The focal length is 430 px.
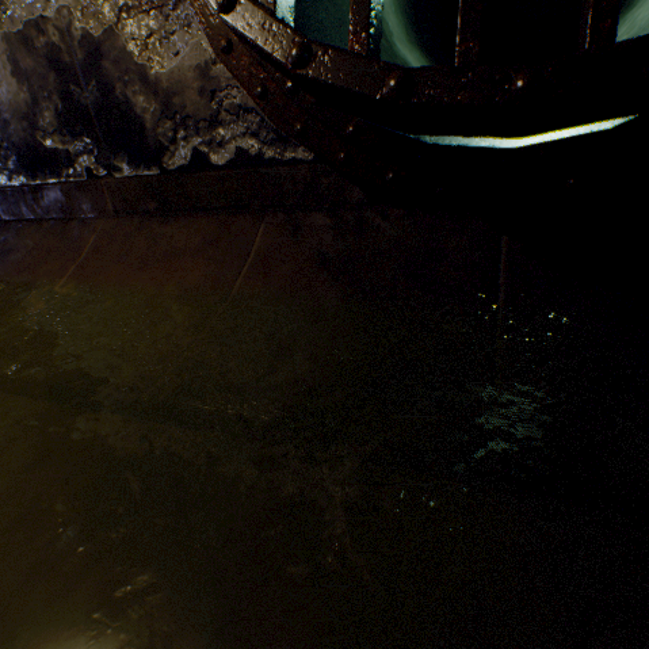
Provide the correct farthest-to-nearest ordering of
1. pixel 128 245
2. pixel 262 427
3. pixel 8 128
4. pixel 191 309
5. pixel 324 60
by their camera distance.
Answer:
pixel 8 128 → pixel 128 245 → pixel 191 309 → pixel 262 427 → pixel 324 60

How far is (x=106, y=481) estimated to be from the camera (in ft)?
4.73

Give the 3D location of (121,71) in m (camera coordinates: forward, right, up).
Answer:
(2.58, -1.23, 1.52)

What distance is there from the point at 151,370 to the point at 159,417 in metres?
0.23

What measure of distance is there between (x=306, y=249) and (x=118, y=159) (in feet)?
5.29

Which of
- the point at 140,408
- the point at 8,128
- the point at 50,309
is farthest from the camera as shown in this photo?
the point at 8,128

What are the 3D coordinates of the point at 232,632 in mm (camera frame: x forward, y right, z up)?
(992, -218, -725)

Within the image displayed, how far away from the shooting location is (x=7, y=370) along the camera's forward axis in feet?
6.36

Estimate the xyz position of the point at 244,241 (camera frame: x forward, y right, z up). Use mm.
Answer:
(2440, -456, 463)

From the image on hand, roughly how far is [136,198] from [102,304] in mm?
890

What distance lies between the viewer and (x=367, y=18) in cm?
127

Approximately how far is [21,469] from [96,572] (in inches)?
25.3

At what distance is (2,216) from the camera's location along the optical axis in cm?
338

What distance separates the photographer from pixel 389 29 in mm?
4619

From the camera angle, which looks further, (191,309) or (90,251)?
(90,251)

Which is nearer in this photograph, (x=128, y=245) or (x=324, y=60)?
(x=324, y=60)

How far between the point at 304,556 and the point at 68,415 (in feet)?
4.11

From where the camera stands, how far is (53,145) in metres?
3.01

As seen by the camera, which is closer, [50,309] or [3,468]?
[3,468]

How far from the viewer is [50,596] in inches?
43.3

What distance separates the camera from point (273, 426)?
1475mm

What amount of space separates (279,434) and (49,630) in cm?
80

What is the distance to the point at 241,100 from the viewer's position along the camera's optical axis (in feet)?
8.02
